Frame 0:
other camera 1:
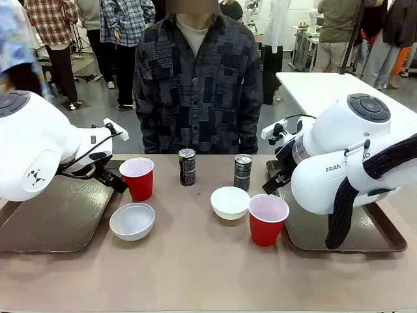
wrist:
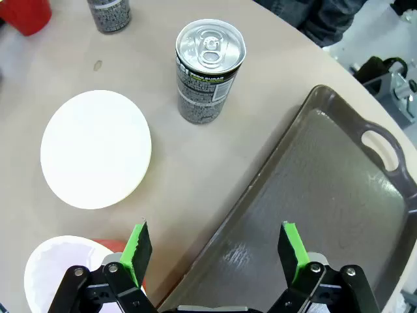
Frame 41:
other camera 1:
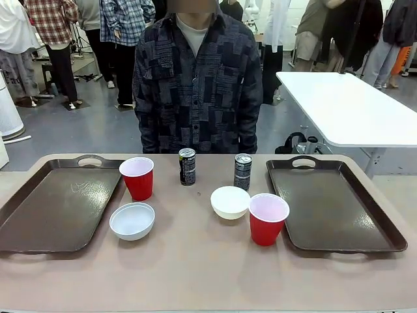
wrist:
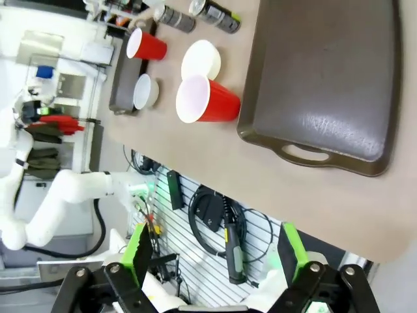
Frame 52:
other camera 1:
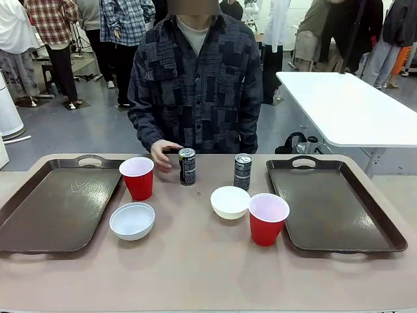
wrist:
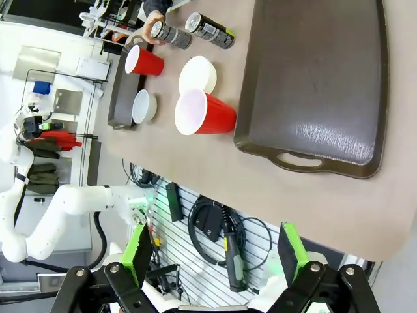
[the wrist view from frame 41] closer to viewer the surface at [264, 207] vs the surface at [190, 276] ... the surface at [264, 207]
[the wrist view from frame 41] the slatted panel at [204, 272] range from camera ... 75 centimeters
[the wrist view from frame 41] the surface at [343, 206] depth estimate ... 33 centimeters
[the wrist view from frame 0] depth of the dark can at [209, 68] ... 15 centimeters
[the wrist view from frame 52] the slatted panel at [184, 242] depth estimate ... 85 centimeters
